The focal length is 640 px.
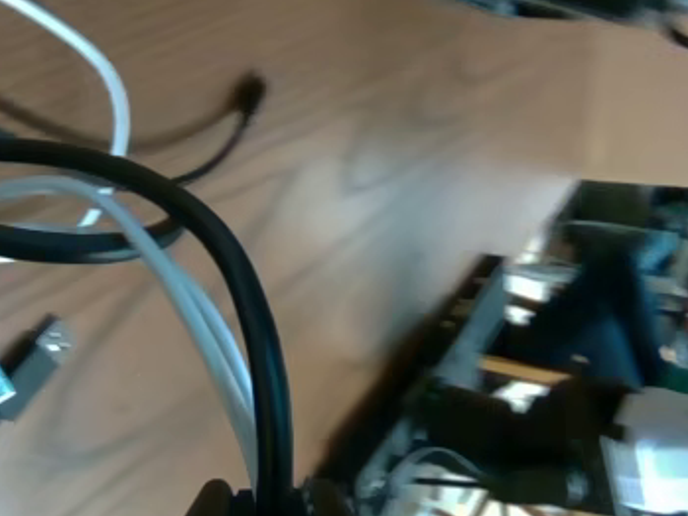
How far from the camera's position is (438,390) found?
0.49 m

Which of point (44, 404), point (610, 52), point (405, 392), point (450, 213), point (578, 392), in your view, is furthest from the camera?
point (610, 52)

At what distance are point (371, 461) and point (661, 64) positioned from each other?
650mm

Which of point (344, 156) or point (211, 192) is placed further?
point (344, 156)

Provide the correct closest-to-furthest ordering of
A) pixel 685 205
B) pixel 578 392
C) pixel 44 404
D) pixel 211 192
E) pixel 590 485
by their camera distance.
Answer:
pixel 44 404 → pixel 211 192 → pixel 590 485 → pixel 578 392 → pixel 685 205

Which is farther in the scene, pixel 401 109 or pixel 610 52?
pixel 610 52

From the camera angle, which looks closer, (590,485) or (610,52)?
(590,485)

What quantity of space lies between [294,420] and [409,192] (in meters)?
0.19

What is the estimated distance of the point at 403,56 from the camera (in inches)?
17.71

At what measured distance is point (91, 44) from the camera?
23.6 cm

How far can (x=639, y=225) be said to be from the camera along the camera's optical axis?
10.721ft

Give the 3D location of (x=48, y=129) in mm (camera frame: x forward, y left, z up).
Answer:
(225, 108, 47)

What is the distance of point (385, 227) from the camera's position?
0.47 metres

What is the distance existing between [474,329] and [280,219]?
0.964 ft

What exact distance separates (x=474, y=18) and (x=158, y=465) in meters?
0.43

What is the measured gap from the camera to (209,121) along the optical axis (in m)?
0.30

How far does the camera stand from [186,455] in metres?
0.32

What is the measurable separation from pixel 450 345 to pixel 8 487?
383mm

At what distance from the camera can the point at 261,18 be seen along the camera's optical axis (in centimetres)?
31.7

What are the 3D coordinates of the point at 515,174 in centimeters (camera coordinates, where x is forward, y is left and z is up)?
(69.9, -17.6, 8.7)

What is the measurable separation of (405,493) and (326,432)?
9.5 centimetres

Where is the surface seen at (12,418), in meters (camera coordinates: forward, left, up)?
(0.224, 0.124, -0.060)

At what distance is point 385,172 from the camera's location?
453 millimetres
